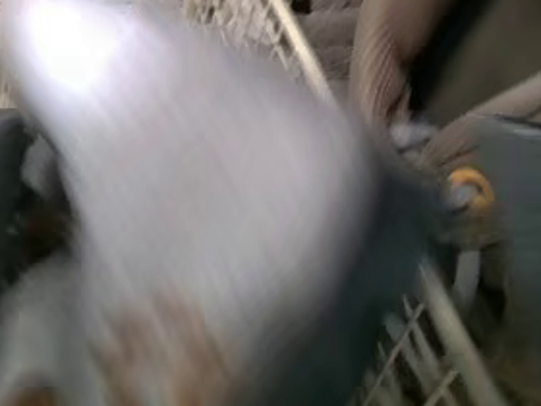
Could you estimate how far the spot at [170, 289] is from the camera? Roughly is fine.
about 8 cm
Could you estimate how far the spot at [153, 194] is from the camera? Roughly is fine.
about 8 cm
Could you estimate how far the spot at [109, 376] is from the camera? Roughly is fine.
about 8 cm
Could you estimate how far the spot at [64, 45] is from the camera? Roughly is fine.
about 9 cm
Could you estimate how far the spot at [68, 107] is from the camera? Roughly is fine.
about 9 cm
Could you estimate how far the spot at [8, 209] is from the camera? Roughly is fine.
about 8 cm
